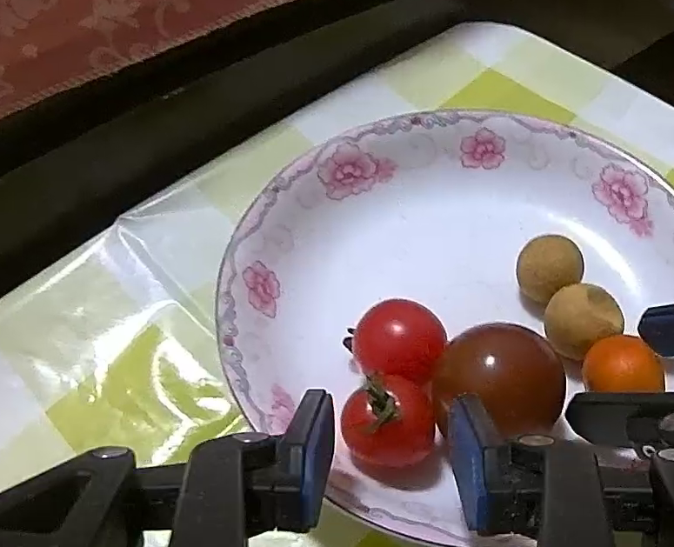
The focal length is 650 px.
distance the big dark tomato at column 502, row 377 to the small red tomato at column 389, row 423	0.034 meters
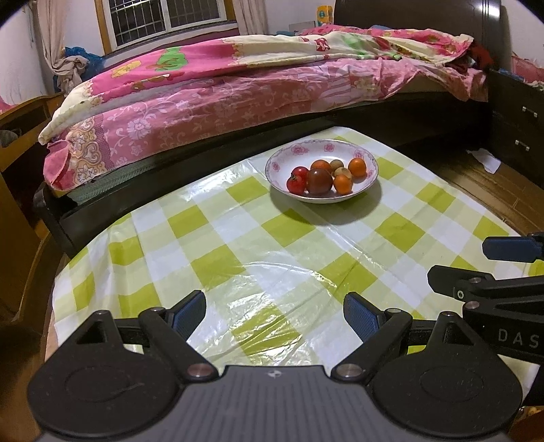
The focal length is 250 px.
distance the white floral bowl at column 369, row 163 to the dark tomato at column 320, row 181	0.104 meters
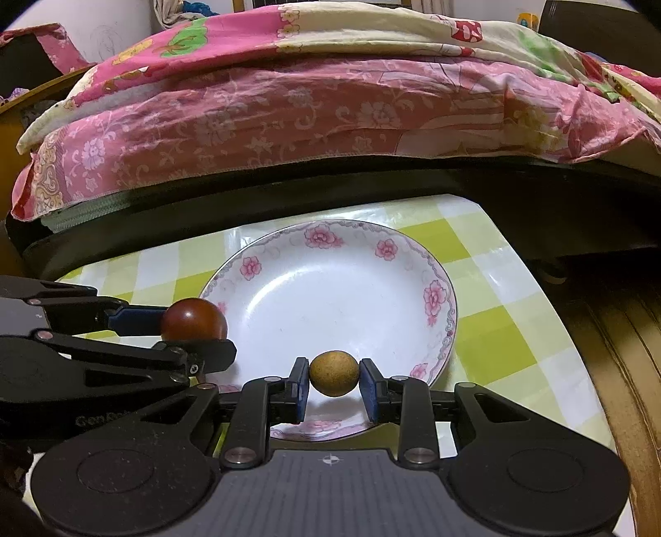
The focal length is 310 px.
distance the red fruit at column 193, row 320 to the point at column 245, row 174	0.188 meters
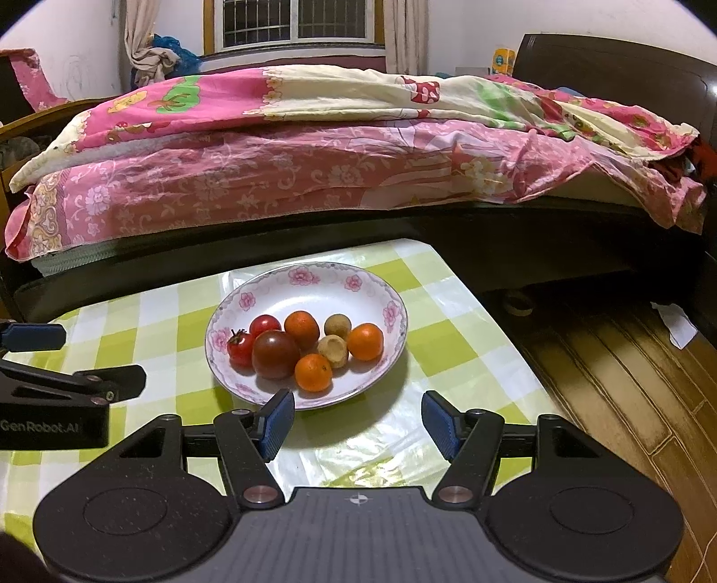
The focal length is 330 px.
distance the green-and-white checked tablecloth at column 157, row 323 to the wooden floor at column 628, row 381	0.909 meters
